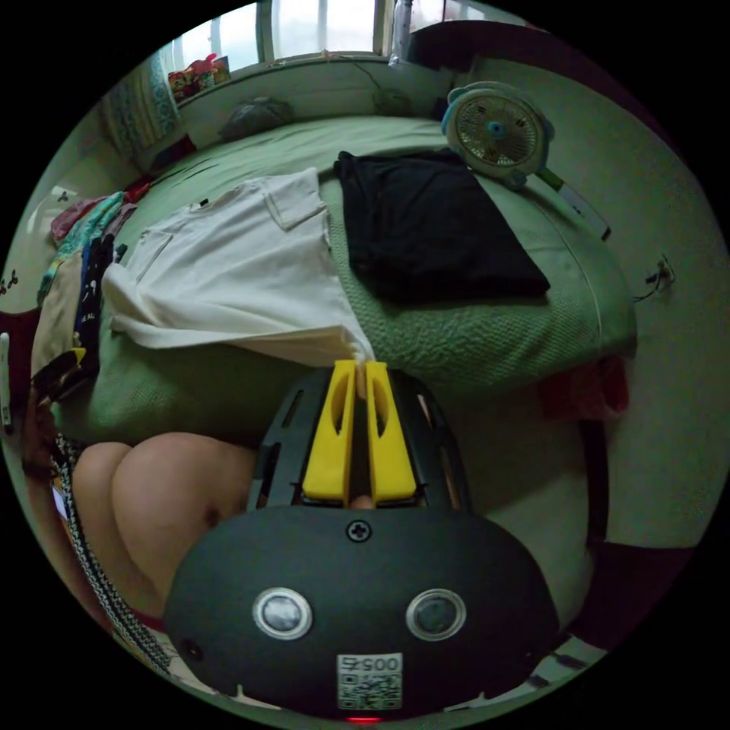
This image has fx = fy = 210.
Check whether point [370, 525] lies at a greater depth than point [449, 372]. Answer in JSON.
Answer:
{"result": false}
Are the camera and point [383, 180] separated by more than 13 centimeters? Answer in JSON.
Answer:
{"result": true}
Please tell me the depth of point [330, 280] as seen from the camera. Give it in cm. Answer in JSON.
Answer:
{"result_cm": 25.5}
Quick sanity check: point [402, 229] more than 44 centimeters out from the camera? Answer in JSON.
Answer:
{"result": false}
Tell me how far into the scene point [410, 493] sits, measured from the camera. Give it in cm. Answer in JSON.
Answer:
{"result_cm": 6.0}
